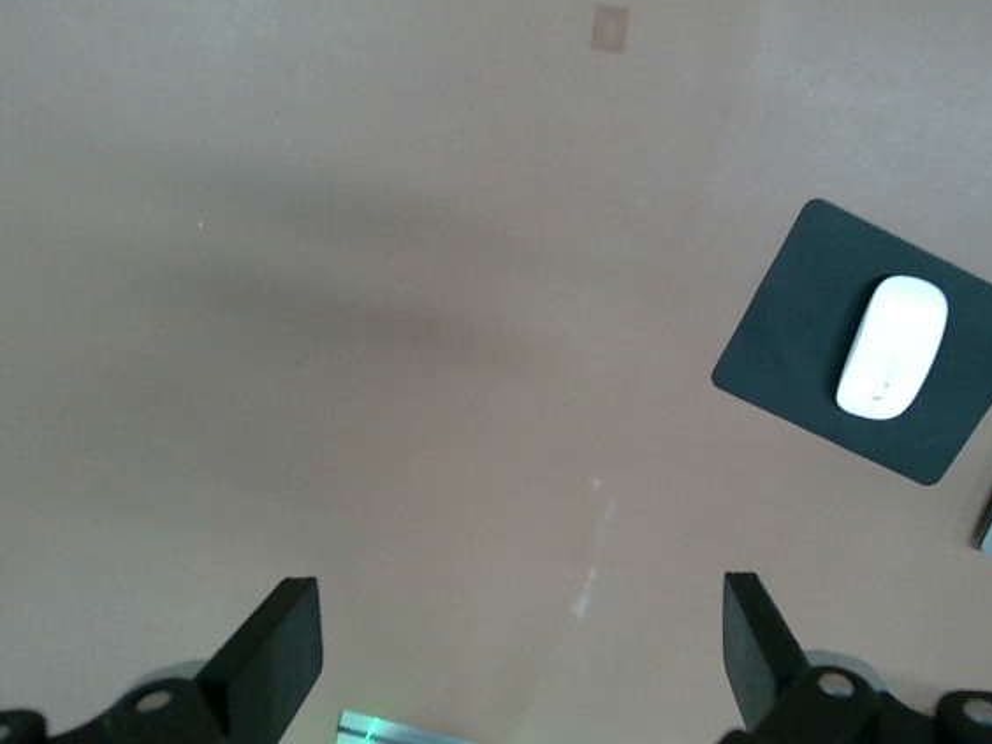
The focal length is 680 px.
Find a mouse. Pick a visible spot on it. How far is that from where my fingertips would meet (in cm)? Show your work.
Where the fingertips would meet: pixel (525, 587), depth: about 16.4 cm
Mouse: pixel (892, 349), depth: about 49.6 cm
Forward = object depth - fingertip depth = 49.6 - 16.4 = 33.2 cm
Right of the fingertips: about 24.7 cm
Down from the fingertips: about -4.8 cm
Straight-line distance = sqrt(forward^2 + right^2 + down^2) = sqrt(33.2^2 + 24.7^2 + (-4.8)^2) = 41.7 cm
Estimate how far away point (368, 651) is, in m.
0.627
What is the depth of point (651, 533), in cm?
57.7
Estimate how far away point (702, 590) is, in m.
0.588
